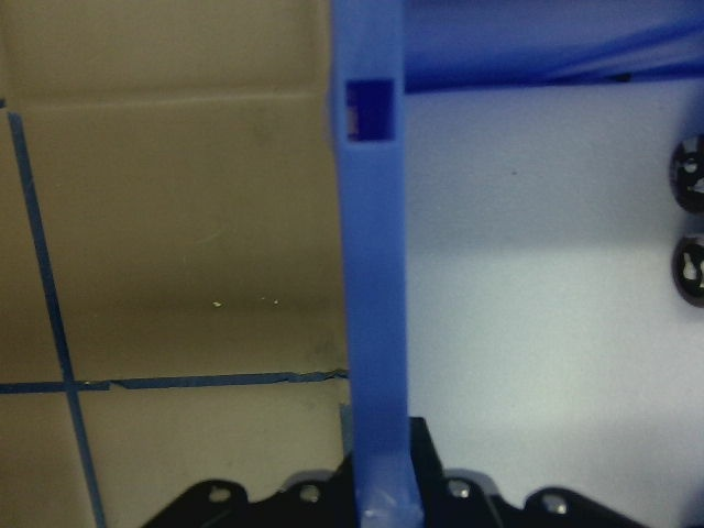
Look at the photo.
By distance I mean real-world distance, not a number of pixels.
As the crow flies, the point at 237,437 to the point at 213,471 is 4 centimeters.
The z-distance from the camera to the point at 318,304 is 43 centimeters.
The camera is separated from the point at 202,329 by 43 centimeters.
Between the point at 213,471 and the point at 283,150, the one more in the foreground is the point at 283,150.
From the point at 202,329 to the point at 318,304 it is 10 centimeters.
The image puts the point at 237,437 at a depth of 46 centimeters.
